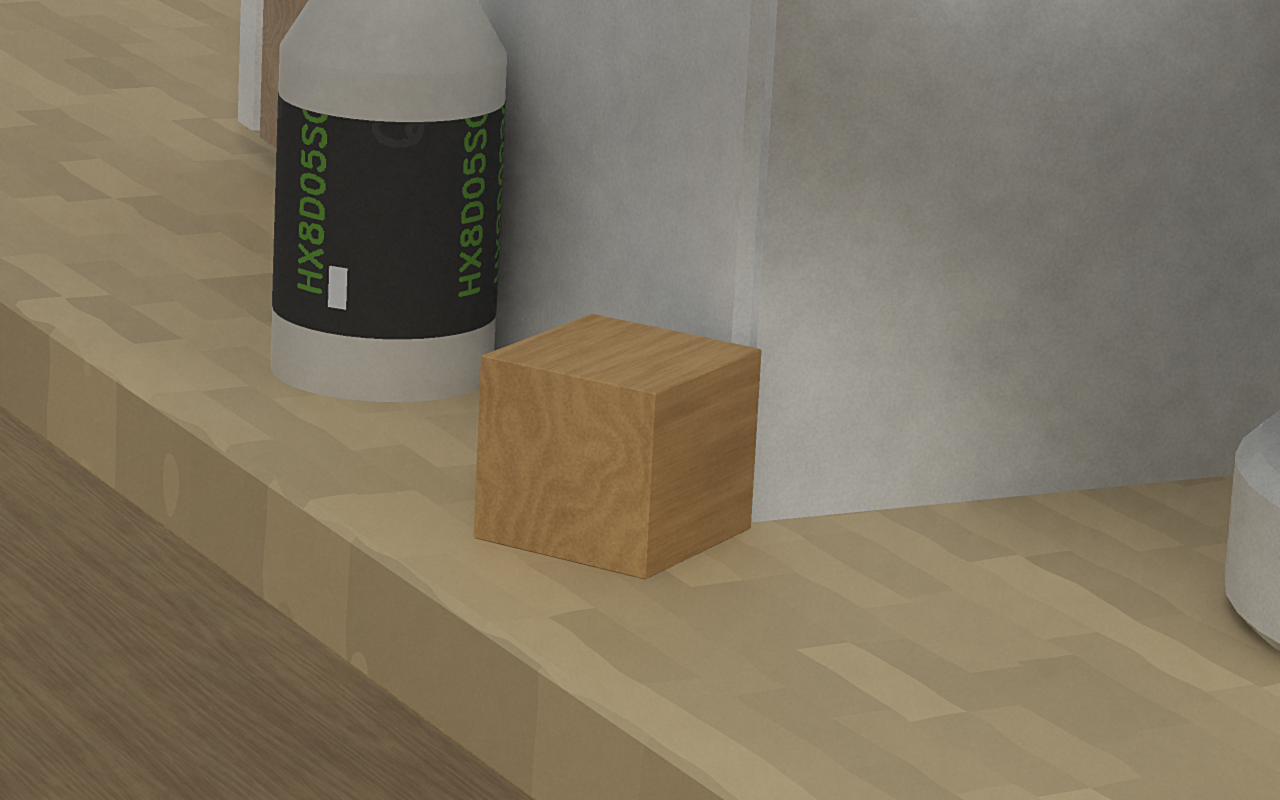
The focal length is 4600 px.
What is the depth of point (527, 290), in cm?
106.9
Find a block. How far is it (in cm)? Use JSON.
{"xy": [616, 444], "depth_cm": 94.0}
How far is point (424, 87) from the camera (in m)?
1.04
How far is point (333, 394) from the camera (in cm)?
105.8
